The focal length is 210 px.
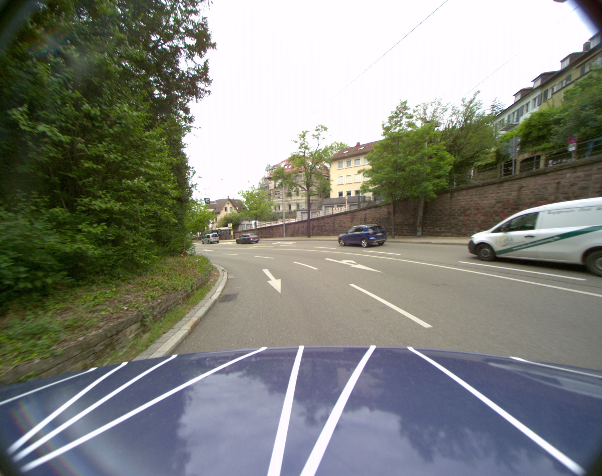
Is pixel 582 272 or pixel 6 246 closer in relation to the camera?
pixel 6 246

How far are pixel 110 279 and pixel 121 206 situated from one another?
1.56m

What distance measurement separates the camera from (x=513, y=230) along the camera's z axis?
651 cm

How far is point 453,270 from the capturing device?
7.14 meters

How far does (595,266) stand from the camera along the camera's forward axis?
4798 millimetres

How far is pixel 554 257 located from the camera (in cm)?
548

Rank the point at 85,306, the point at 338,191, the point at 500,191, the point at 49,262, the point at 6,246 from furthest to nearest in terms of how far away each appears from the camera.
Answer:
the point at 338,191 > the point at 500,191 > the point at 85,306 > the point at 49,262 > the point at 6,246

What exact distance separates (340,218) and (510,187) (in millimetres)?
16671

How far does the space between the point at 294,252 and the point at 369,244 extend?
580 cm

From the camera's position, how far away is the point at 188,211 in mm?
10630

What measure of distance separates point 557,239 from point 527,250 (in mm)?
788

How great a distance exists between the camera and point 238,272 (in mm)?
11150

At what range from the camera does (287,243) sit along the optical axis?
25.9m

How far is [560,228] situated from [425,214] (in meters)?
13.6

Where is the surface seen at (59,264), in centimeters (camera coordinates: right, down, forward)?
(-383, 38, 333)

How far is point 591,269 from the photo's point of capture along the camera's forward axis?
16.0 feet

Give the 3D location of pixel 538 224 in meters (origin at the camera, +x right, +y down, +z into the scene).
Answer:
(7.08, -0.48, 6.34)

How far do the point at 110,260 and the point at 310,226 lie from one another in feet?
81.8

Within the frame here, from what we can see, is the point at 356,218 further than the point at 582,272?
Yes

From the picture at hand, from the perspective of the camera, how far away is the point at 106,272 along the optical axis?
155 inches

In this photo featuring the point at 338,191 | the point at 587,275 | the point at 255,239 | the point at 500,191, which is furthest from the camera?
the point at 338,191

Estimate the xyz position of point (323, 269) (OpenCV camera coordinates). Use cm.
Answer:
(98, 130, 960)

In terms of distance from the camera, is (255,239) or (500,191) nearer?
(500,191)
